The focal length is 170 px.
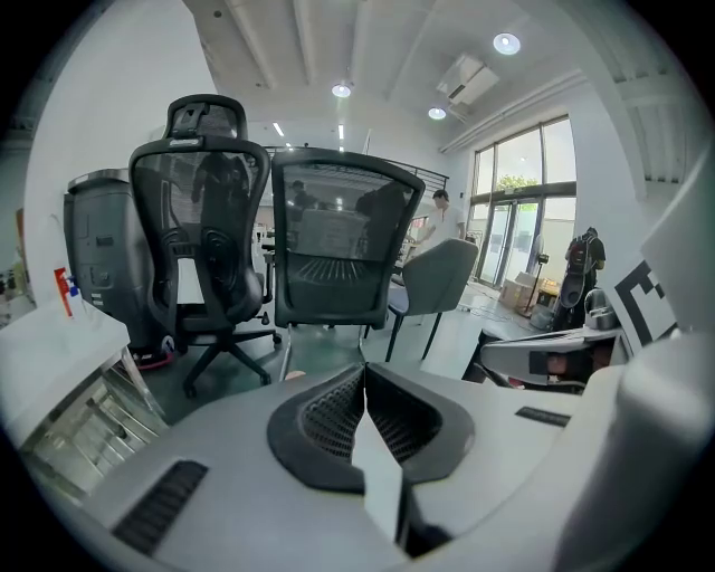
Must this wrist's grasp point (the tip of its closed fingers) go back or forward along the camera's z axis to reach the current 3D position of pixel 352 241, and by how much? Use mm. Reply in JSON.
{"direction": "forward", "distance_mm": 466}

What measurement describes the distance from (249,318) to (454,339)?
1.57 m

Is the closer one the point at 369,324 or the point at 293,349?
the point at 369,324

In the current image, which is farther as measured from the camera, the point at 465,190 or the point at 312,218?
the point at 465,190

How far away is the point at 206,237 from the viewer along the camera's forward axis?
0.46 m

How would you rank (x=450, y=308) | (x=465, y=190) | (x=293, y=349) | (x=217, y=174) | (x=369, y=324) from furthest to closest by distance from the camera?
(x=465, y=190)
(x=293, y=349)
(x=450, y=308)
(x=369, y=324)
(x=217, y=174)

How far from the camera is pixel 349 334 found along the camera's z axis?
125.0cm

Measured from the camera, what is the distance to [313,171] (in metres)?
0.41

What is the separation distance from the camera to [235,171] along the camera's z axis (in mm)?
381

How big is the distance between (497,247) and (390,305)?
183.83 inches

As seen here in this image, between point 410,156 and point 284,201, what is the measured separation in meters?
5.97

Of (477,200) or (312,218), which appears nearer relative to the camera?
(312,218)

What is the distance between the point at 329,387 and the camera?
0.246 feet

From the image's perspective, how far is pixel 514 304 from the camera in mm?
2474

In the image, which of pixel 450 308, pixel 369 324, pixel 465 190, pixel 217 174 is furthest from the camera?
pixel 465 190

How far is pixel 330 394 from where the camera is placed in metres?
0.07

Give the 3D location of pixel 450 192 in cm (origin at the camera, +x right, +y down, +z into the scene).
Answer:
(315.0, -308.5, 495.0)

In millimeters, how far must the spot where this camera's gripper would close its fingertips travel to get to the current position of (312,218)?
500

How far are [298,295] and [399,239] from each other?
429mm

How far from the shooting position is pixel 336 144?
4.32 metres

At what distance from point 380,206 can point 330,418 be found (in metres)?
0.54

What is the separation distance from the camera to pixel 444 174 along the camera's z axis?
4.93 metres

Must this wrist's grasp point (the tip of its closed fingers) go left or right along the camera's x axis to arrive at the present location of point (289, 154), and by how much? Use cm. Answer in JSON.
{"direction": "left", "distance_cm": 19.0}

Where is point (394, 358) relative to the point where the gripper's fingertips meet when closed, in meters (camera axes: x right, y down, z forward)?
(0.237, 0.452, 0.956)

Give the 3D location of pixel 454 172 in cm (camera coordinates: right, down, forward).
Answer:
(325.5, -376.1, 469.7)

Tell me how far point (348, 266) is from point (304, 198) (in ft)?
0.92

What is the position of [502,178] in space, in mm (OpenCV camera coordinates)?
(3867, -2825, 3283)
